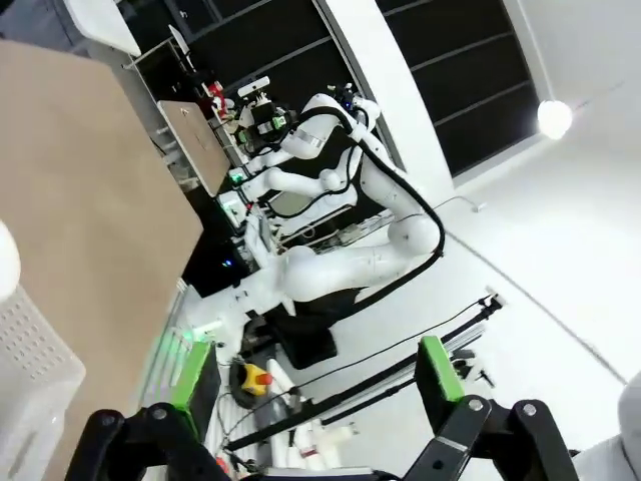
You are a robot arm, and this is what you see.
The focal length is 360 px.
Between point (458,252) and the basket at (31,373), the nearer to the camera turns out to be the basket at (31,373).
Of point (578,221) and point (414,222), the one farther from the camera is point (578,221).
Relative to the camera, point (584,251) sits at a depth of 2.69 meters.
